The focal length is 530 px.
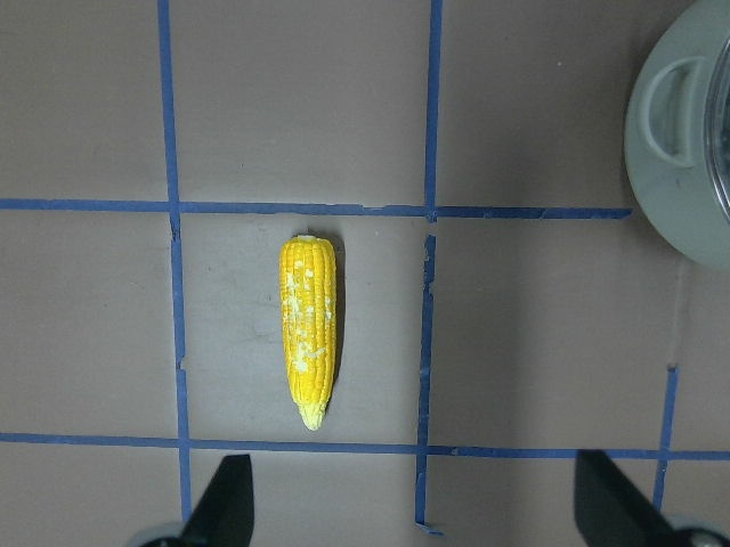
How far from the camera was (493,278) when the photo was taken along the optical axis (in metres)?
0.50

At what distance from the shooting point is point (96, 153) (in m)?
0.49

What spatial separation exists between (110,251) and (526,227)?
39.5 centimetres

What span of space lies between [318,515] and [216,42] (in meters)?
0.47

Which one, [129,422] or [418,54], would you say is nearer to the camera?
[418,54]

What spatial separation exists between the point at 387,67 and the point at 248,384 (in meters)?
0.33

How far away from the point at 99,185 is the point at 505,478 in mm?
489

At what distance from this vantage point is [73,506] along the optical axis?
0.55 m

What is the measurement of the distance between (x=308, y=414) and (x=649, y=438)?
339 mm

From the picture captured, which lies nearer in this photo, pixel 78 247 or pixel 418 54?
pixel 418 54

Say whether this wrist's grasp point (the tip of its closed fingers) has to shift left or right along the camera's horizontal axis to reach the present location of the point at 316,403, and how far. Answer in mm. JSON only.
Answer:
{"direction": "left", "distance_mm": 62}

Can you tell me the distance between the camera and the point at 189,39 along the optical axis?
1.541 feet

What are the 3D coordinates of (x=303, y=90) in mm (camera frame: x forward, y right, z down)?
(475, -59, -164)

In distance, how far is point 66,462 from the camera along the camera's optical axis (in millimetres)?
543

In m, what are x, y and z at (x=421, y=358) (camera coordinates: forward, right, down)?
(0.517, 0.050, 0.084)

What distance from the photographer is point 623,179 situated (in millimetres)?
483

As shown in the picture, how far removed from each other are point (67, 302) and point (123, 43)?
0.25 metres

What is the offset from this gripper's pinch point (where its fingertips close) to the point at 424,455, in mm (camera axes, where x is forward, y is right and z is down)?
(373, 44, 127)

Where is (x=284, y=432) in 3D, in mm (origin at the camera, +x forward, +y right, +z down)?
(534, -86, 162)

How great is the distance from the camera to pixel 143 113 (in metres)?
0.48

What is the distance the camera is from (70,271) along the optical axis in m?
0.51

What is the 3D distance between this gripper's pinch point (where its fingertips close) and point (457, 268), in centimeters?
35.3

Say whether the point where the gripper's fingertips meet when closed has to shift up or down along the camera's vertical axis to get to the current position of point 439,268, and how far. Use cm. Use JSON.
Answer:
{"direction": "up", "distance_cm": 6.2}

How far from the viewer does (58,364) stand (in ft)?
1.72

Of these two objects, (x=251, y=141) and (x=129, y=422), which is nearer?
(x=251, y=141)
